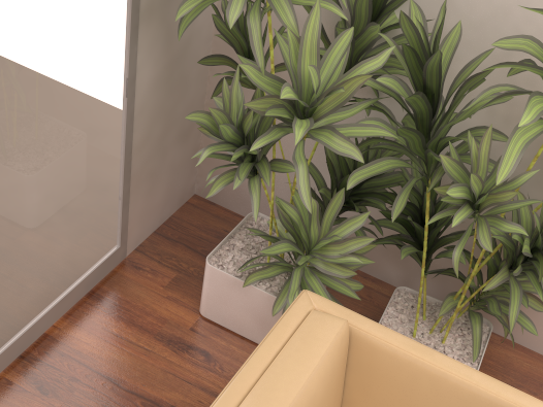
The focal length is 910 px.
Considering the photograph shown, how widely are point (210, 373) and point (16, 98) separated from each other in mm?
1380

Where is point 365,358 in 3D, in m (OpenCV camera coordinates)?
(0.30, 0.49, 2.87)

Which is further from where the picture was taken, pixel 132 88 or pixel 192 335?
pixel 192 335

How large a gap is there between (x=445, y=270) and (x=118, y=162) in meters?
1.36

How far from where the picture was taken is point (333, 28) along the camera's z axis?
368 cm

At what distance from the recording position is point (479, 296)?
3.57 meters

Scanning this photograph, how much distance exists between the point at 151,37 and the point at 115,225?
827 mm

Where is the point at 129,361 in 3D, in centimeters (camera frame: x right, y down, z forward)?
(-57, 63, 364)

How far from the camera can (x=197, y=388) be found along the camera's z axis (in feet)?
11.7

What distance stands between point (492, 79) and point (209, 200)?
63.8 inches

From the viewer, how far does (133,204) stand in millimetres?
3964

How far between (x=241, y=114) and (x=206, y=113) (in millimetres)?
125

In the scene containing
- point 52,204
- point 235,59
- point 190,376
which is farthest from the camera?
point 235,59

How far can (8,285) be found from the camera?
3.30m

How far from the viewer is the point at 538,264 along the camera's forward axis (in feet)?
9.94

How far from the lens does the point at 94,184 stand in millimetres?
3565

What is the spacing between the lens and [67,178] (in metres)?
3.36

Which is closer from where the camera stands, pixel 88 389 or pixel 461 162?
pixel 461 162

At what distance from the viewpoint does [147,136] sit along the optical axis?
3817 millimetres

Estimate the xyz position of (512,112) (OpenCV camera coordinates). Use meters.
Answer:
(0.93, -0.35, 3.49)

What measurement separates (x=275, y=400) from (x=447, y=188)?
86 centimetres

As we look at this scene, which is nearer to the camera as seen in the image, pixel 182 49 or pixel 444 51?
pixel 444 51

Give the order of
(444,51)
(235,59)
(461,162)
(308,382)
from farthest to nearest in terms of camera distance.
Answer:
(235,59) → (444,51) → (461,162) → (308,382)
